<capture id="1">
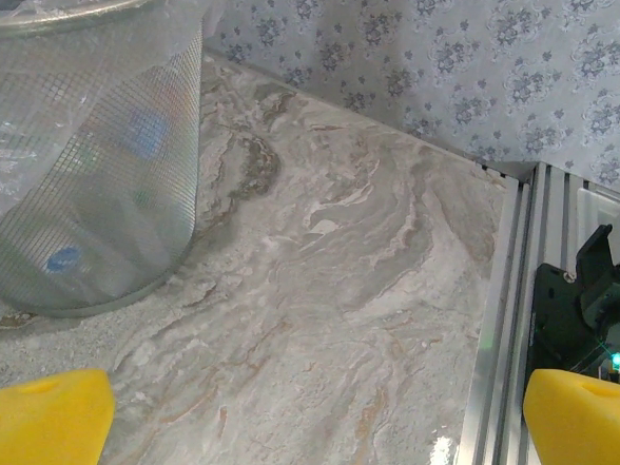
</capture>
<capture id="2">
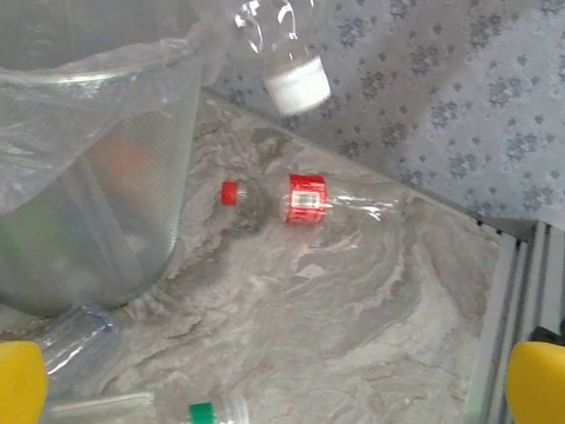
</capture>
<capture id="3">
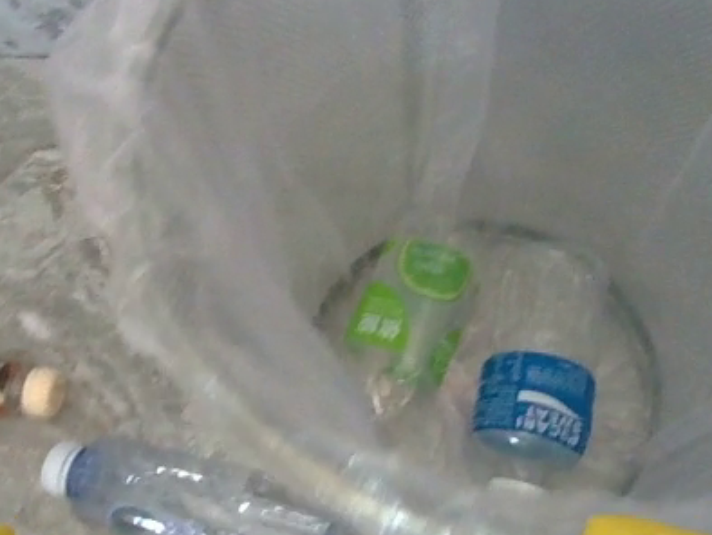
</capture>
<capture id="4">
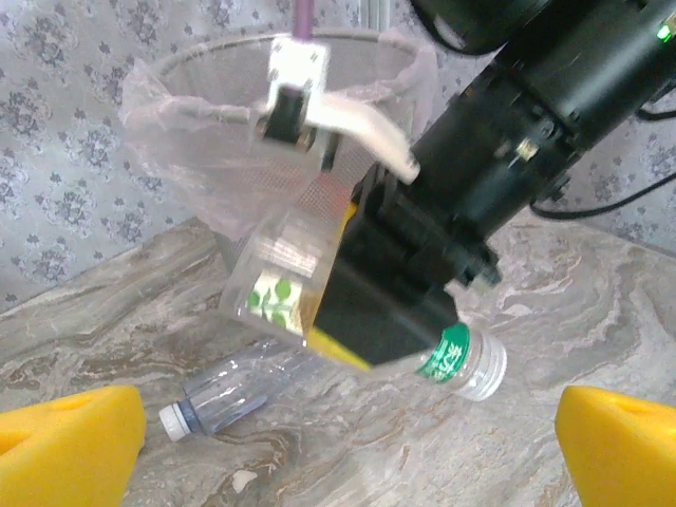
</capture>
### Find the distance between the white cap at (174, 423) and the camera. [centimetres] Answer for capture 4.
37.3

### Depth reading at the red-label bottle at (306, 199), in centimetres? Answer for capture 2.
56.1

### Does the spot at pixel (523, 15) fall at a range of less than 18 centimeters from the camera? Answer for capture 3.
no

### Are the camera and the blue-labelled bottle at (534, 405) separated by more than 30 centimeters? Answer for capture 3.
yes

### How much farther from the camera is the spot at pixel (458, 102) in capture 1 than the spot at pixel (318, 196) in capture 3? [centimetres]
25.6

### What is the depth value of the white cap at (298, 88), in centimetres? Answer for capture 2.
23.1

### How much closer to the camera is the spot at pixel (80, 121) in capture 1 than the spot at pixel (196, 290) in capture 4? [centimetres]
31.8

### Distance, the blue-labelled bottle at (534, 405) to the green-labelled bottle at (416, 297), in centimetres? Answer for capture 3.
8.8

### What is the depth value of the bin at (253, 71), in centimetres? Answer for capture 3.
26.6

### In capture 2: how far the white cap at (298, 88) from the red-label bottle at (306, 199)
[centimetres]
33.5

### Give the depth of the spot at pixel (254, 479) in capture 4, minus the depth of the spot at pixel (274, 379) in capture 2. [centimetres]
-7.5

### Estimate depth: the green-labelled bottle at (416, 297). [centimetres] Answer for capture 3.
41.6

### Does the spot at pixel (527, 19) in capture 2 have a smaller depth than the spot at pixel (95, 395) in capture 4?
no

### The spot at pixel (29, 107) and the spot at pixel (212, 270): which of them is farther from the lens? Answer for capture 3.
spot at pixel (29, 107)

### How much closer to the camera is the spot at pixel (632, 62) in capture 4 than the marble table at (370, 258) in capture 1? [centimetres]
32.9

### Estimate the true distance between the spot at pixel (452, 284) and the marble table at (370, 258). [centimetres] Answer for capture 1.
9.8

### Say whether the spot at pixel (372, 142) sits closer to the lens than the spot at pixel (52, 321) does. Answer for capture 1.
no

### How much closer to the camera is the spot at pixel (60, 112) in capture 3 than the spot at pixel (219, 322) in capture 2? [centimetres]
25.6

